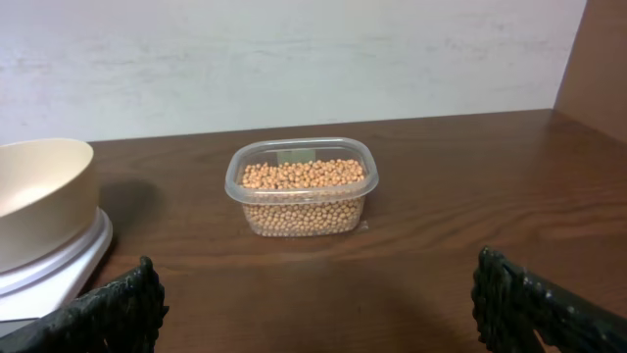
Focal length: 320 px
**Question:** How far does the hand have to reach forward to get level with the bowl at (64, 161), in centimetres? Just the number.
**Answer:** 25.3

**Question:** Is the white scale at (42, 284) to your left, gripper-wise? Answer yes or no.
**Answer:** Yes.

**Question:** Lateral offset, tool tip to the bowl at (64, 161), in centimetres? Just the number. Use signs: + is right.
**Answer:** -27.8

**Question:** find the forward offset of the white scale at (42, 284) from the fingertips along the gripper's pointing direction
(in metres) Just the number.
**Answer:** 0.142

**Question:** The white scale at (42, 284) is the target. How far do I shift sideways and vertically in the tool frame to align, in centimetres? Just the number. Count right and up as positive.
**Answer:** (-24.0, -13.5)

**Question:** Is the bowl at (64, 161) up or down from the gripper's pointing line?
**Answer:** down

